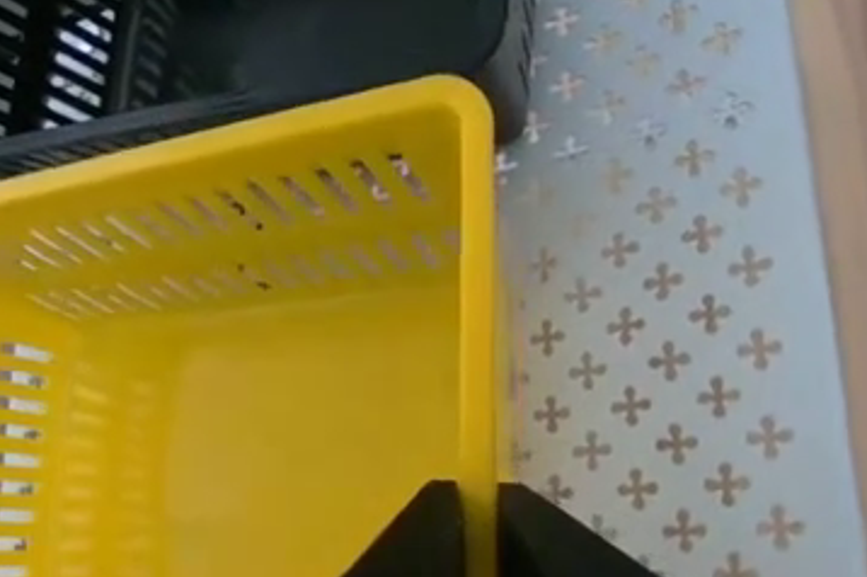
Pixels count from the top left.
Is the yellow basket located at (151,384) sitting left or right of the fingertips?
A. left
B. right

A

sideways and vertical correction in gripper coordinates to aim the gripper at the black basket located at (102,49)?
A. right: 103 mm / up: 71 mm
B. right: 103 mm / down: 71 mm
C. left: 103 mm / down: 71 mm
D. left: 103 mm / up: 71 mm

D

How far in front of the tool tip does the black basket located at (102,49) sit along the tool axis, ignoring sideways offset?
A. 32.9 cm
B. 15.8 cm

B

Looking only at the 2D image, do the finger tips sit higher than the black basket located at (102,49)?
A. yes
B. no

B

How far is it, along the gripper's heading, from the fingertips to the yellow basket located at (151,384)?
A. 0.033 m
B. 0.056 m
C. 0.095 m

C

